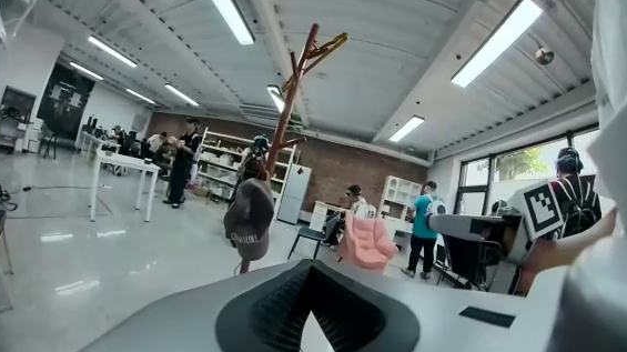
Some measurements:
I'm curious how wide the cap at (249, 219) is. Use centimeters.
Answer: ~12.9 centimeters
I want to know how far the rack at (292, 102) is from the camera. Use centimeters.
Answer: ~56.8 centimeters
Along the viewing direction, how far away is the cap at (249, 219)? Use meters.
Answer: ~0.464 meters
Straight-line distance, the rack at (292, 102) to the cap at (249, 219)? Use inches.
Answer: ~16.5 inches
